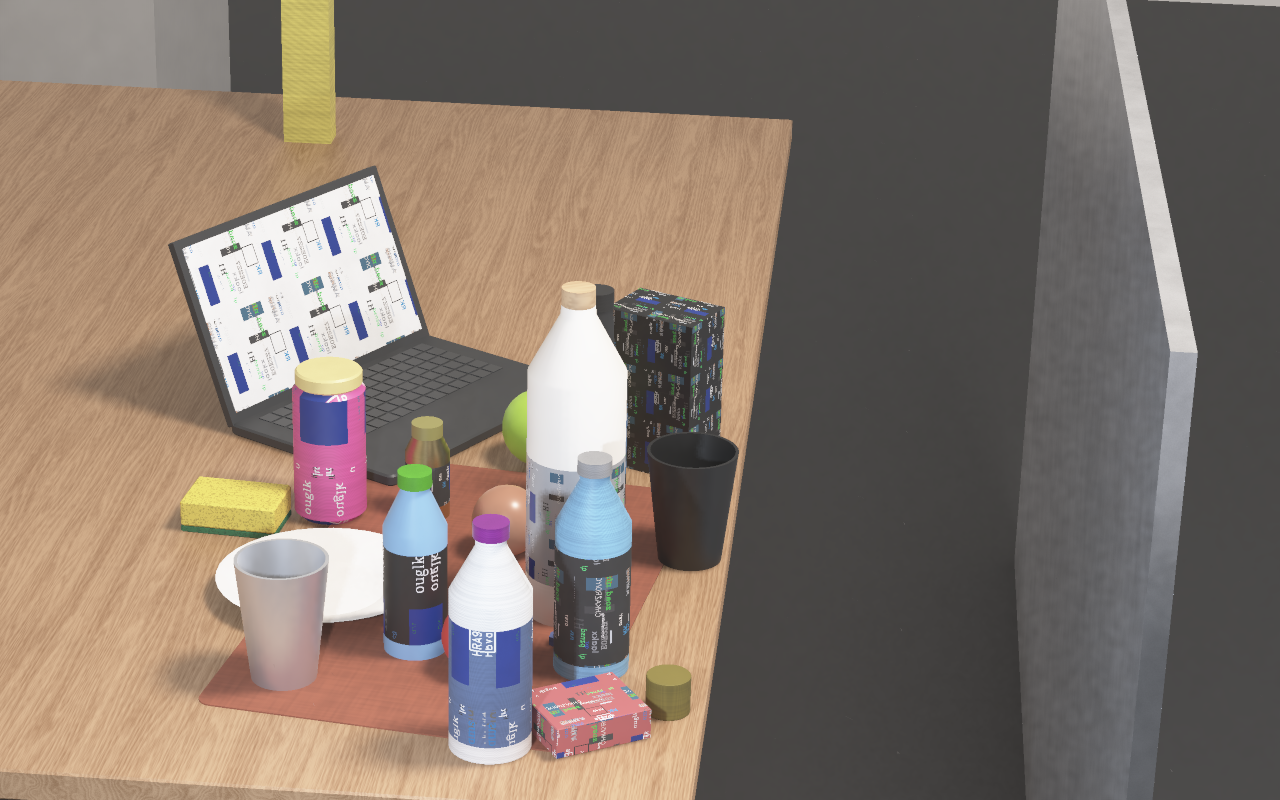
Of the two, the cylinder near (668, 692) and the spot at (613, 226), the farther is the spot at (613, 226).
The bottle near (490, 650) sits 2.50 m from the camera.
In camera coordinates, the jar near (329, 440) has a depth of 2.91 m.
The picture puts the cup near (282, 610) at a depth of 2.61 m.
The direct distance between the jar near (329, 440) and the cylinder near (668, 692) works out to 0.49 m.
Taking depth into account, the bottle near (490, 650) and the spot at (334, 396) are 0.48 m apart.
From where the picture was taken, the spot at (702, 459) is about 2.91 m away.
